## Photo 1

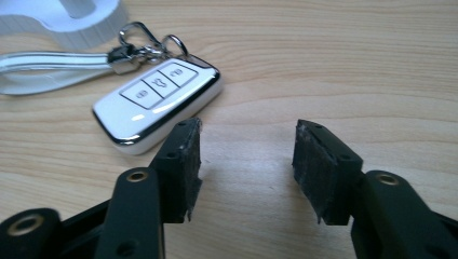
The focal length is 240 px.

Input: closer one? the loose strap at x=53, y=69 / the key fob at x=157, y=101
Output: The key fob.
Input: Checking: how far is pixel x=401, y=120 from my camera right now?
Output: Around 12.2 centimeters.
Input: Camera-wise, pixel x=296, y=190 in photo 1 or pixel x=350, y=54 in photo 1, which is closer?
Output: Pixel x=296, y=190 in photo 1.
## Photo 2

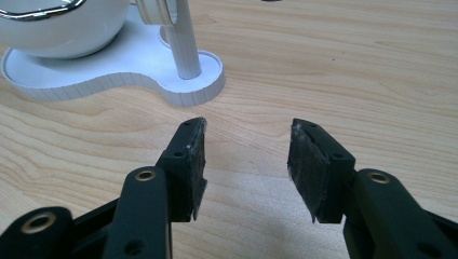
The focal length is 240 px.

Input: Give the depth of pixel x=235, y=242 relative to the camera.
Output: Around 12.8 centimeters.
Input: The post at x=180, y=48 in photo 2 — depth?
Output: Around 17.6 centimeters.
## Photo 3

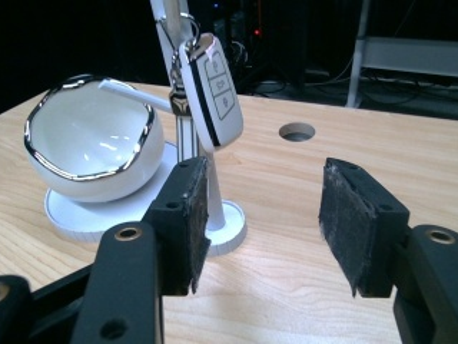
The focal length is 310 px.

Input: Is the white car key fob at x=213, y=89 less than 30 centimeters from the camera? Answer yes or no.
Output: Yes.
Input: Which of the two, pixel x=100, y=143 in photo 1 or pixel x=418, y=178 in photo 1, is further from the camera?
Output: Pixel x=100, y=143 in photo 1.
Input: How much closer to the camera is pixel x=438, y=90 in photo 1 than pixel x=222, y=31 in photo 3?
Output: 160.0 centimeters.
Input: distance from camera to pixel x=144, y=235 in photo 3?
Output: Around 7.0 centimeters.
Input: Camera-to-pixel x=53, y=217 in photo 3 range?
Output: Around 33.6 centimeters.
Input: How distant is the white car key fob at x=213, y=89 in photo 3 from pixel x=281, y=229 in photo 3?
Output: Around 16.6 centimeters.
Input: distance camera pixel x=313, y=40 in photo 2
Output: Around 23.9 centimeters.
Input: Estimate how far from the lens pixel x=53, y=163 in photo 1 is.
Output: Around 12.4 centimeters.
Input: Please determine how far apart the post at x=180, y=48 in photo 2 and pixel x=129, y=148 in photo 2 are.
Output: Around 8.4 centimeters.
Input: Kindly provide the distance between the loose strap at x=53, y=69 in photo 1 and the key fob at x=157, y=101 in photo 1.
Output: Around 8.7 centimeters.
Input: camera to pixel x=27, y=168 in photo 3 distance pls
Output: Around 44.2 centimeters.
